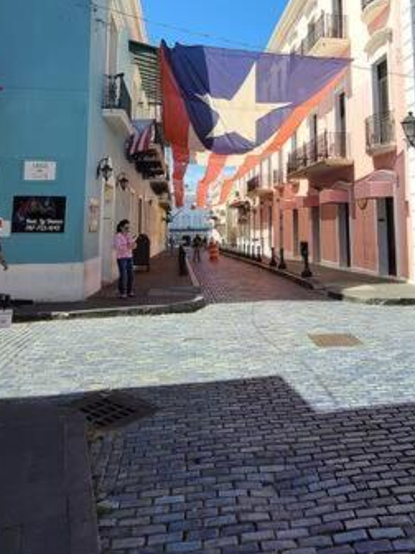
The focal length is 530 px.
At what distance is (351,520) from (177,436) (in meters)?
1.63

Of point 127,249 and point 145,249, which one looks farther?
point 145,249

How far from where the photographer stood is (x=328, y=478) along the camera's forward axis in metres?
3.56

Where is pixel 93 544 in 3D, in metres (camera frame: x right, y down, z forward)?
(-0.52, 1.21, 2.91)

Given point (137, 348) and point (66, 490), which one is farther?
point (137, 348)

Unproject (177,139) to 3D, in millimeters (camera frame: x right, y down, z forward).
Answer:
(-594, -2693, 10025)

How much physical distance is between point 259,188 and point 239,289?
51.8ft

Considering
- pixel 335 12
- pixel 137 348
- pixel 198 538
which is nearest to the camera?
pixel 198 538

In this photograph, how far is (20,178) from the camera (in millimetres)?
11026

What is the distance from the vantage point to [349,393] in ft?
16.8

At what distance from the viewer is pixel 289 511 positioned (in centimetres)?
322

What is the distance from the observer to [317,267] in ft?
61.9

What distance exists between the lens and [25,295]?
11559mm

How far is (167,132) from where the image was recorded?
1026 centimetres

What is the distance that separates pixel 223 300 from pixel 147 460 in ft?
26.1

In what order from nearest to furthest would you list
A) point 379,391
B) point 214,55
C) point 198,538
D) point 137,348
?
point 198,538 → point 379,391 → point 137,348 → point 214,55

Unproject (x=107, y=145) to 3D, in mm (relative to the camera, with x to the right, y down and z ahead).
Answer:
(-2492, -3339, 13184)

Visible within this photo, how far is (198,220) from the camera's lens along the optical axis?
3168 inches

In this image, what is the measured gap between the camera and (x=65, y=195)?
11.1 meters

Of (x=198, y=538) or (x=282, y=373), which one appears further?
(x=282, y=373)

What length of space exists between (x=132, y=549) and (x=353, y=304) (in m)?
8.72

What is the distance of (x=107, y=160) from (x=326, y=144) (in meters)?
8.48

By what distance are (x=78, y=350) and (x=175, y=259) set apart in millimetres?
18393
